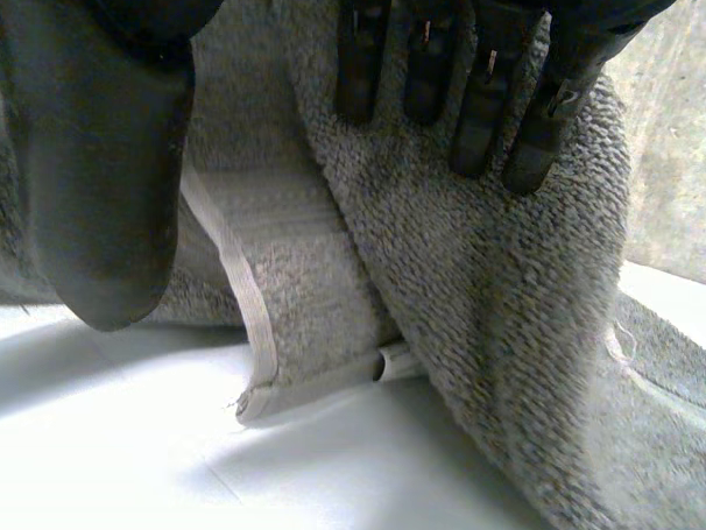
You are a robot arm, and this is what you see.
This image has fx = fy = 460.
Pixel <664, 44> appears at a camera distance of 486 mm.
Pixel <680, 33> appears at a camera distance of 476 mm.
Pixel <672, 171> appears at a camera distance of 498 mm.
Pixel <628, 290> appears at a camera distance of 433 mm.
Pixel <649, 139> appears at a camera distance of 507 mm.
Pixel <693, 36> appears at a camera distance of 470 mm.
